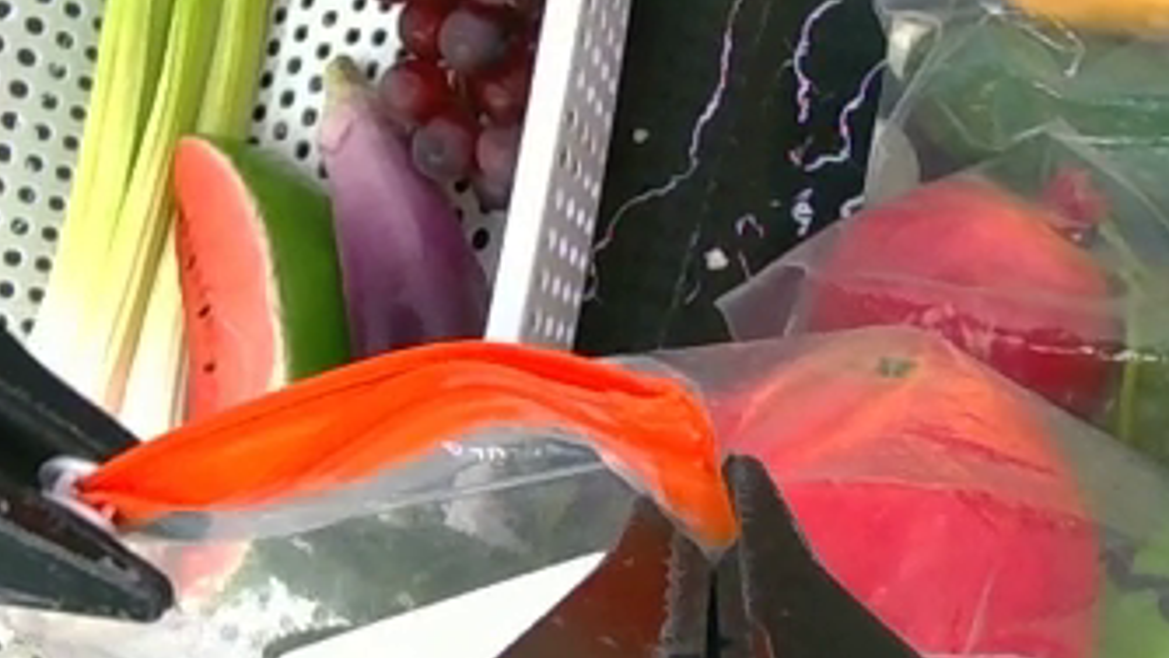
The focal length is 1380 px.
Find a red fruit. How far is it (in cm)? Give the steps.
Position in the image: (929, 484)
Edges: (792, 361), (1094, 633)
Apparent size = sqrt((1094 - 792)**2 + (633 - 361)**2) = 406 px
Physical size ~ 6.6 cm
Distance = focal length * physical size / apparent size = 1380 * 6.6 / 406 = 22.4 cm
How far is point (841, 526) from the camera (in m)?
0.21
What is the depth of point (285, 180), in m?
0.43
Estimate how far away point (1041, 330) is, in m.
0.31
